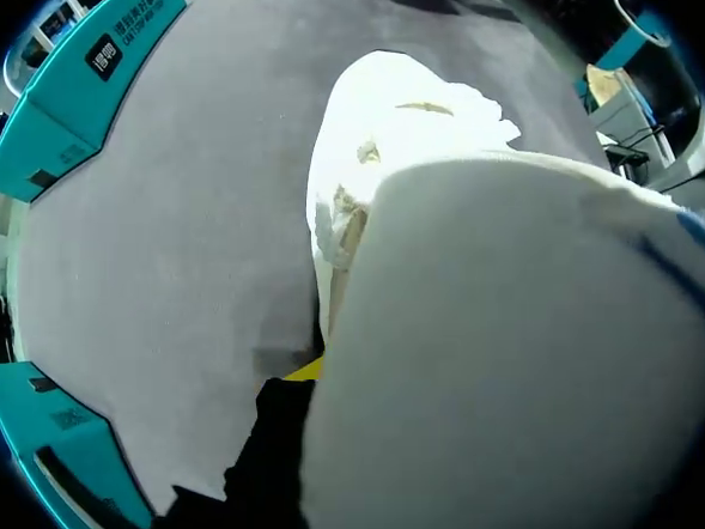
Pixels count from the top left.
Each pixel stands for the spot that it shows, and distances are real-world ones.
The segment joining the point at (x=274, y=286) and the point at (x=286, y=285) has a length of 8mm.
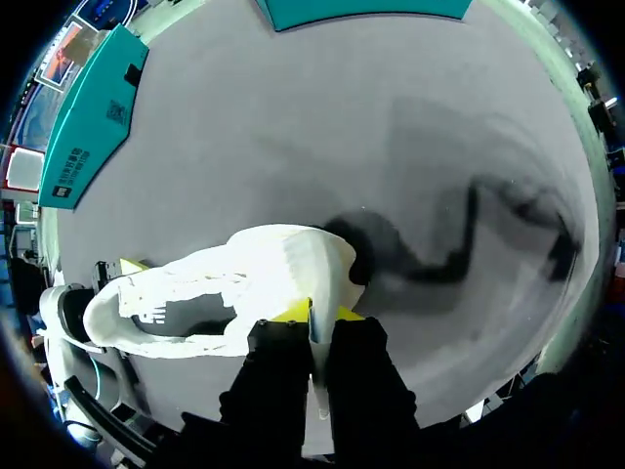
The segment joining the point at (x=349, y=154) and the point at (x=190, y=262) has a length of 184mm.
